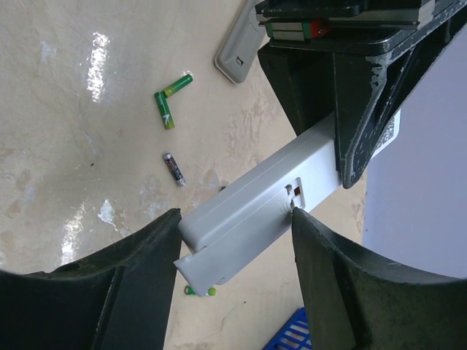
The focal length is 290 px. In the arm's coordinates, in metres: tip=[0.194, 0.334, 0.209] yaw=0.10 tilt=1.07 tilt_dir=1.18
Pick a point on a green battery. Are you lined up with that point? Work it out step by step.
Green battery: pixel (159, 96)
Spot straight below the gripper: (236, 213)
Gap right in the image: about 0.045 m, after correcting for the viewing angle (in raw pixels, the point is left of the landing spot)
Gap up in the image: about 0.112 m
Image right, in the arm's axes = (cos(yaw), sin(yaw)) = (cos(0.10), sin(0.10)) = (0.995, 0.100)
Image up, in the arm's axes = (-sin(yaw), cos(yaw)) = (-0.100, 0.995)
Move = gap right * image right + gap up * image up = 0.045 * (0.995, 0.100) + 0.112 * (-0.100, 0.995) = (0.034, 0.116) m
New position = tip + move = (0.194, 0.334) + (0.034, 0.116) = (0.228, 0.450) m
Length of the move = sqrt(0.034^2 + 0.116^2) = 0.121 m
Lined up (within 0.02 m)? 0.121 >= 0.02, so no
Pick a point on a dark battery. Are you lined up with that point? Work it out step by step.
Dark battery: pixel (169, 160)
Spot straight below the gripper: (236, 213)
Gap right in the image: about 0.059 m, after correcting for the viewing angle (in raw pixels, the point is left of the landing spot)
Gap up in the image: about 0.041 m
Image right, in the arm's axes = (cos(yaw), sin(yaw)) = (cos(0.10), sin(0.10)) = (0.995, 0.100)
Image up, in the arm's axes = (-sin(yaw), cos(yaw)) = (-0.100, 0.995)
Move = gap right * image right + gap up * image up = 0.059 * (0.995, 0.100) + 0.041 * (-0.100, 0.995) = (0.055, 0.047) m
New position = tip + move = (0.194, 0.334) + (0.055, 0.047) = (0.249, 0.381) m
Length of the move = sqrt(0.055^2 + 0.047^2) = 0.072 m
Lined up (within 0.02 m)? 0.072 >= 0.02, so no
